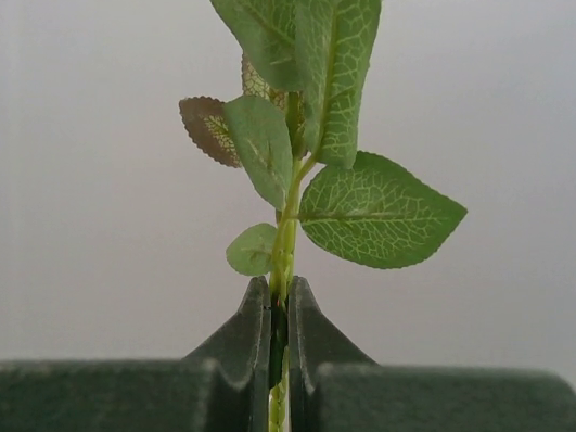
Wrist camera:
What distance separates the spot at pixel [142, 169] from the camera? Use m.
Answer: 0.579 m, roughly.
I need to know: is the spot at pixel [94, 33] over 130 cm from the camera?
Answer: no
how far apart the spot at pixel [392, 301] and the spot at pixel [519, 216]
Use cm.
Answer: roughly 19.4 cm
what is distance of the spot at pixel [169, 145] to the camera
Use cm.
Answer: 57.2 cm or so.
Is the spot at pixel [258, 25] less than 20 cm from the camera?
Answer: yes
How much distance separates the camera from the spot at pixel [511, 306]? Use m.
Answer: The depth is 0.552 m.
